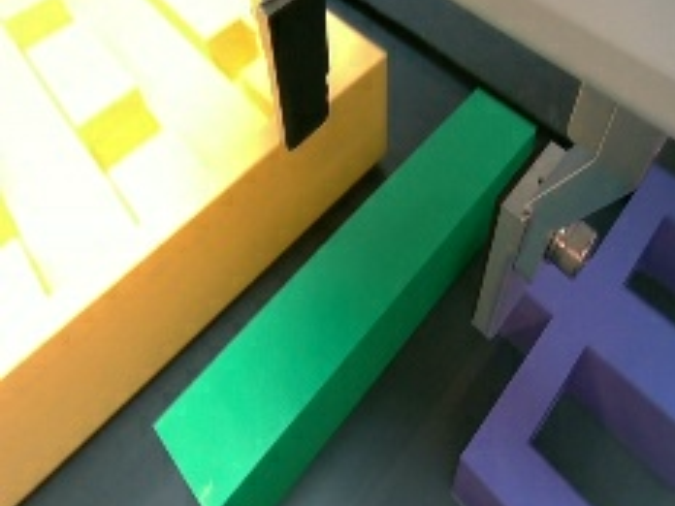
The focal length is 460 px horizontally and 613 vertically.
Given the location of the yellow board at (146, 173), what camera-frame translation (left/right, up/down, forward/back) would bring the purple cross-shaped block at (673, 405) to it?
left 21.1 cm, then up 7.2 cm, then forward 3.0 cm
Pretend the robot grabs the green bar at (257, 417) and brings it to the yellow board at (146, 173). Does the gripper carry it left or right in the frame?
left
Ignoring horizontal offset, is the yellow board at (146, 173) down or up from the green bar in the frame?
up
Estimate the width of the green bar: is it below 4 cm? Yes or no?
no
